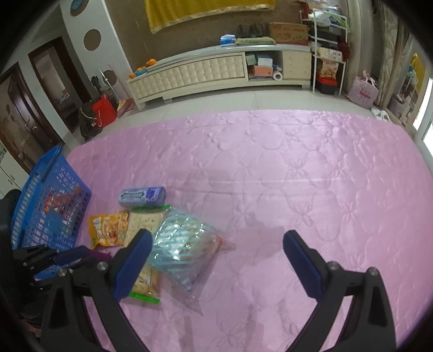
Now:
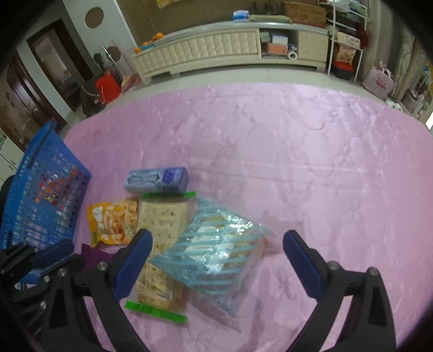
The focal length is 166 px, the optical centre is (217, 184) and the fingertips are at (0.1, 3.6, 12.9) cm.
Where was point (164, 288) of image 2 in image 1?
[144, 275]
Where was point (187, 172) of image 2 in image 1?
[165, 190]
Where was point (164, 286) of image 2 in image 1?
[144, 274]
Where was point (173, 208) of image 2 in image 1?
[153, 217]
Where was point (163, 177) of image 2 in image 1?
[147, 194]
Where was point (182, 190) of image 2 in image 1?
[160, 203]
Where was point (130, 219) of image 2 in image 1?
[122, 226]
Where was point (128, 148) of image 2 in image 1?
[122, 171]
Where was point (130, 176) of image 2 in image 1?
[123, 194]
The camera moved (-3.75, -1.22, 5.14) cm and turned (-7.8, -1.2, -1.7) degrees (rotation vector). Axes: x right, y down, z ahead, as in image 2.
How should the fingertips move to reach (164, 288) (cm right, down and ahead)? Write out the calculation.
Match in image 1: (144, 275)
Lens distortion: significant, but it mostly cancels in the depth
Corrected for the turn = (144, 275) rotated by (7.8, 1.2, 1.7) degrees = (150, 245)
Shift in y = 245 - 288 = -43 px
Pixels from centre = 245 - 184 = 61 px
Depth = (focal length × move down - pixels from centre × move ahead) / shift = (166 × (-1.22) - 61 × 5.14) / (-43) = (-202.52 - 313.54) / (-43) = -516.06 / (-43) = 12.0 cm
Right of the camera ≈ -4.7 cm
Down from the camera ≈ 9.2 cm
From the fingertips = (right, down, depth) - fingertips = (-4.7, 9.2, 12.0) - (0.1, 3.6, 12.9) = (-4.8, 5.6, -0.9) cm
If I closed now, would that point be between the fingertips? no
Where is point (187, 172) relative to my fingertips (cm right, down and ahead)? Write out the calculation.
Match in image 1: (165, 190)
Lens distortion: too large to triangulate
Estimated depth ≈ 18.0 cm
Right of the camera = (x - centre x) × depth / focal length = (187 - 217) × 18.0 / 166 = -3.3 cm
Down from the camera = (y - centre y) × depth / focal length = (172 - 184) × 18.0 / 166 = -1.3 cm
From the fingertips = (right, down, depth) - fingertips = (-3.3, -1.3, 18.0) - (0.1, 3.6, 12.9) = (-3.4, -4.9, 5.1) cm
If I closed now, would that point be between the fingertips? no
